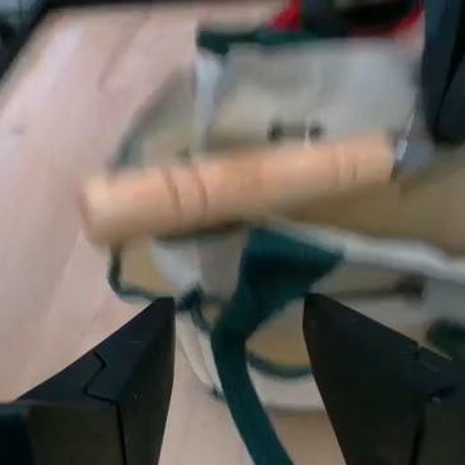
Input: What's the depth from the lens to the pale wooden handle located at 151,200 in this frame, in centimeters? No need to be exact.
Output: From the viewpoint of this photo, the pale wooden handle located at 151,200 is 9 cm away.
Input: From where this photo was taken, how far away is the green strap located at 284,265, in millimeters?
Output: The green strap located at 284,265 lies at roughly 111 mm from the camera.
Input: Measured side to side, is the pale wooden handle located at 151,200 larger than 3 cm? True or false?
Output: false
